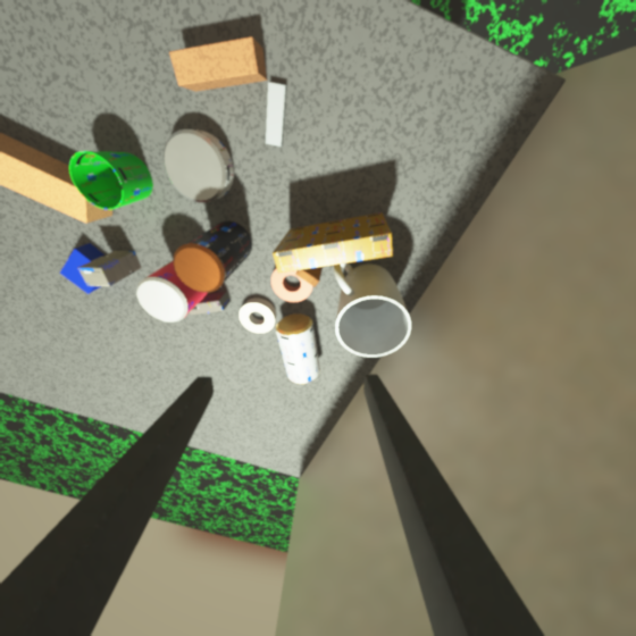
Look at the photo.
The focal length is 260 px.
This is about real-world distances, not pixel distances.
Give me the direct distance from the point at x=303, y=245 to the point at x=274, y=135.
about 15 cm
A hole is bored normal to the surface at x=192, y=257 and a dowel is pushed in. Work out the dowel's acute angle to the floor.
about 90 degrees
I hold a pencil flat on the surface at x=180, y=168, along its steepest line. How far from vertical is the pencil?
about 90 degrees
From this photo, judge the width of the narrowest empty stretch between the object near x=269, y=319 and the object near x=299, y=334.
about 1 cm
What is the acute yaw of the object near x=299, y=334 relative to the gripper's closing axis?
about 82 degrees
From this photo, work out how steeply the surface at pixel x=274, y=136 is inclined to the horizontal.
about 0 degrees
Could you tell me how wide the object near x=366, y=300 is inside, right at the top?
about 9 cm
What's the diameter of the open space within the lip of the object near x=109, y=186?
about 6 cm
